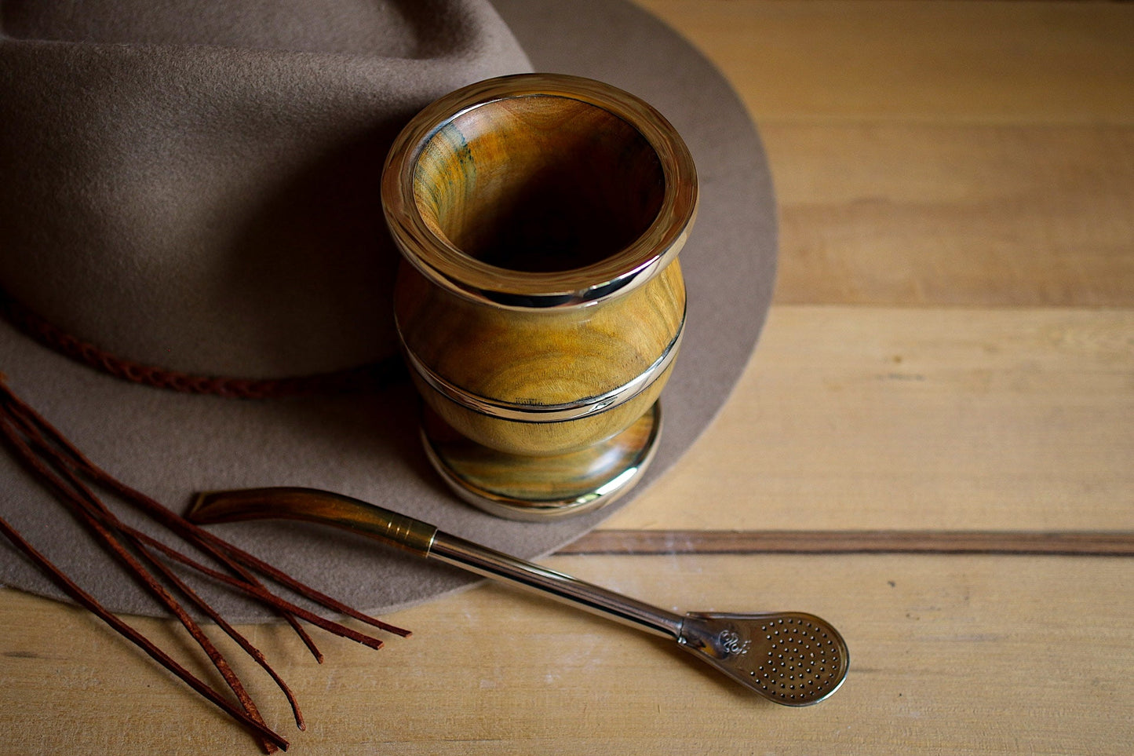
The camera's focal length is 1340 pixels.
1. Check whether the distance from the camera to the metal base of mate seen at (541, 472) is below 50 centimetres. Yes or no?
Yes
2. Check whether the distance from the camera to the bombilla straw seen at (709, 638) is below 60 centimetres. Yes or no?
Yes
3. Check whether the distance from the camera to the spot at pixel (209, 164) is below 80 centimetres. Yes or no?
Yes
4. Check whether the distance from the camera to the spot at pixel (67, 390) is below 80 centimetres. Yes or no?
Yes
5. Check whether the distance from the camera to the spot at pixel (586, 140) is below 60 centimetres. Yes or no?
Yes
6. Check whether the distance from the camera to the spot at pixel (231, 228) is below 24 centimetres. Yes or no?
No
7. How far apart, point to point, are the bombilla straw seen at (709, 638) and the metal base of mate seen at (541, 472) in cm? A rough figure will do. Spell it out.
Six centimetres
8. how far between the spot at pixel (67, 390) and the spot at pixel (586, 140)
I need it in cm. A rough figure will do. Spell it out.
Seventeen centimetres
